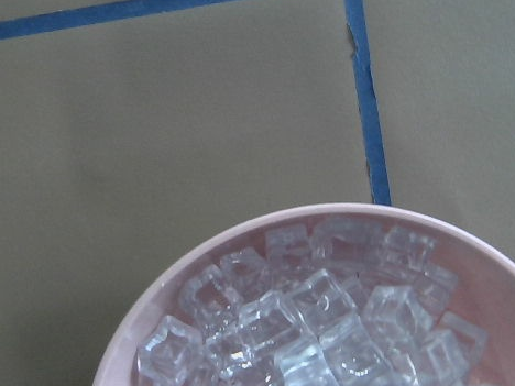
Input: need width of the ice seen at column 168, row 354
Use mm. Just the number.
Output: 26
